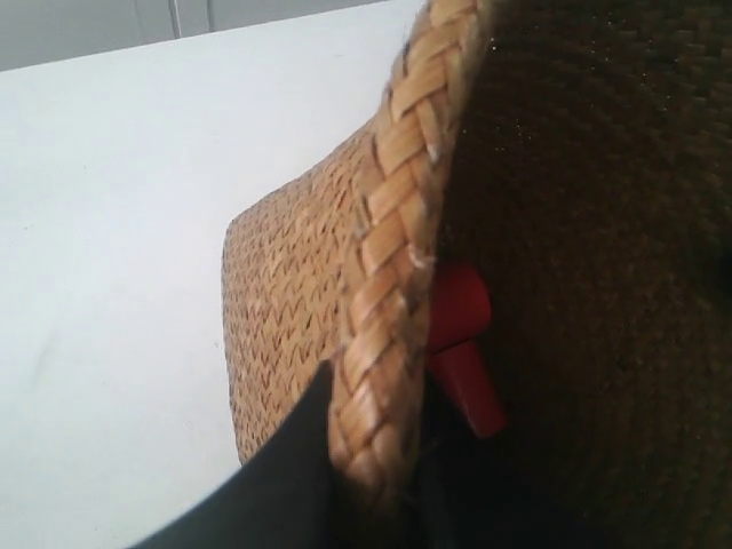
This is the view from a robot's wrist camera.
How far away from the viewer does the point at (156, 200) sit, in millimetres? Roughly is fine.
488
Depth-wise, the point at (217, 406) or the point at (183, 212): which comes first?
point at (217, 406)
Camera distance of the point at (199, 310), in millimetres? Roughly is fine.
423
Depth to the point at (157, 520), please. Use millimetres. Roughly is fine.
332
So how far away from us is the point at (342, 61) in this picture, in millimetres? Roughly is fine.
639
